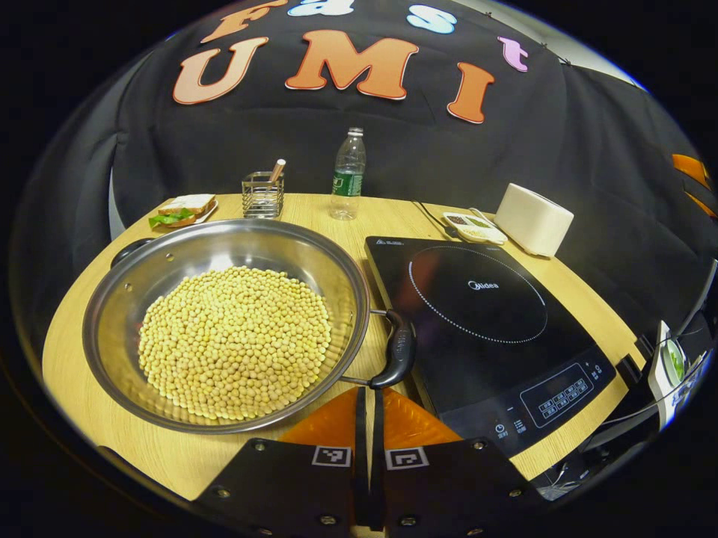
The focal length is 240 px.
Question: Kindly provide the distance between the sandwich plate seen at 182,211 and the black induction cooktop seen at 480,306. (Unit: cm) Round it. Number only.
Answer: 55

Question: If I'm looking through this camera, how far away is the wooden table seen at 383,216? (Unit: cm) Round it. Number only.
Answer: 59

Question: Is the black induction cooktop seen at 480,306 more in the foreground than the white toaster seen at 535,218? Return a boolean.
Answer: True

Question: What distance separates the white toaster seen at 535,218 from the wooden table seen at 383,216? (Unit: cm) Round it. Number only.
Answer: 40

Question: how much farther is point 430,119 compared to the sandwich plate seen at 182,211
(Unit: cm) Round it. Number only.
Answer: 23

